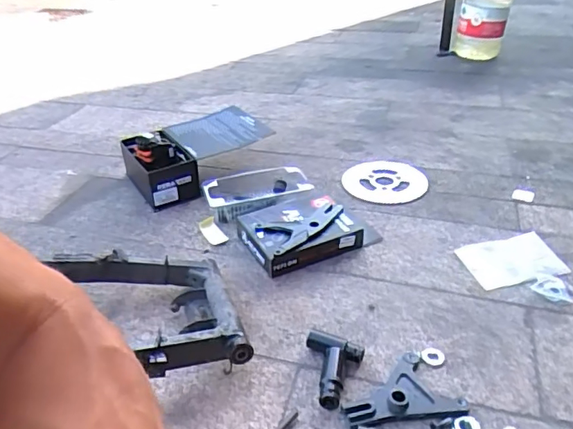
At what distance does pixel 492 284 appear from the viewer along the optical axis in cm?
82.4

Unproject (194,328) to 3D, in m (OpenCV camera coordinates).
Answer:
(-0.119, 0.146, 0.676)

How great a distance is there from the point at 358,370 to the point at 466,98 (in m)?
0.993

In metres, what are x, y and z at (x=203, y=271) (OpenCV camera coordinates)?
(-0.128, 0.087, 0.801)

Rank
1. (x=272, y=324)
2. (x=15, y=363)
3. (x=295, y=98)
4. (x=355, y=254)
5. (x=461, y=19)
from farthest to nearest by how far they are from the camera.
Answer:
(x=461, y=19), (x=295, y=98), (x=355, y=254), (x=272, y=324), (x=15, y=363)

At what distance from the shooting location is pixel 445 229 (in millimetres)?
956

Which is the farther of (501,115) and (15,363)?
(501,115)

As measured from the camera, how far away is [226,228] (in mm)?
956

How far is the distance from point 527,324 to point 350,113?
75.4 centimetres

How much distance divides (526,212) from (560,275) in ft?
0.581

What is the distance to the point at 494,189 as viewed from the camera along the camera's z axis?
1.047 meters

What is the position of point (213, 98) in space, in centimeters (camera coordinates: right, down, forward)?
(-20.7, -33.0, 146.3)

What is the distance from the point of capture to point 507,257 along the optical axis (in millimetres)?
868

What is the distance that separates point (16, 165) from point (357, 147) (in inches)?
31.58

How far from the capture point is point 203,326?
69.6 centimetres

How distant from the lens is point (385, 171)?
1104 mm

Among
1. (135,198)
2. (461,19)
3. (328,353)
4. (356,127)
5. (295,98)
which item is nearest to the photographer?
(328,353)

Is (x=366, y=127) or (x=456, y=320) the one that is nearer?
(x=456, y=320)

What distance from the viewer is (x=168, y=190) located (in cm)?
100.8

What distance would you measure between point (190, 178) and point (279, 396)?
1.647 feet

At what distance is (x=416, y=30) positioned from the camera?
201.2 centimetres

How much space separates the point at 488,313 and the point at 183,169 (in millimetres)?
589
